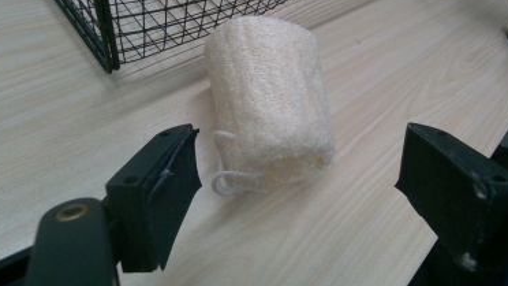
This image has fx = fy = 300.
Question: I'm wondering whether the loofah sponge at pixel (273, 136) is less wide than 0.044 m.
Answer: no

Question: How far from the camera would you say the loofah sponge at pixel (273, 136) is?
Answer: It's 12.9 cm away.

